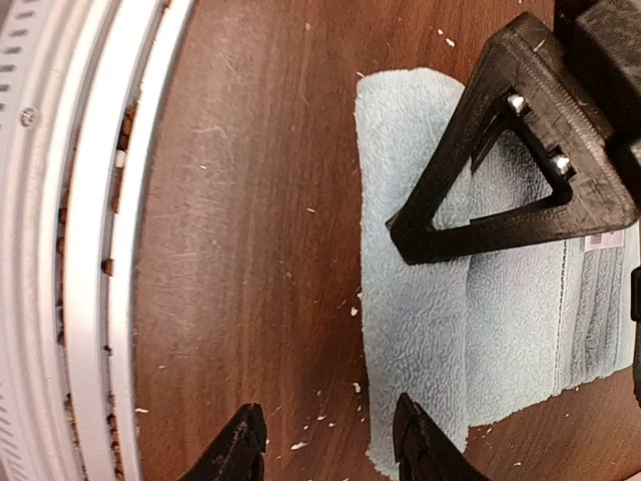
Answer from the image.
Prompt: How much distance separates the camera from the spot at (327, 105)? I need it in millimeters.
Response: 140 mm.

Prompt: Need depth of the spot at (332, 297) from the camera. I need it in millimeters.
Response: 148 mm.

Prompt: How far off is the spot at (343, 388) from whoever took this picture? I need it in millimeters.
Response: 154 mm.

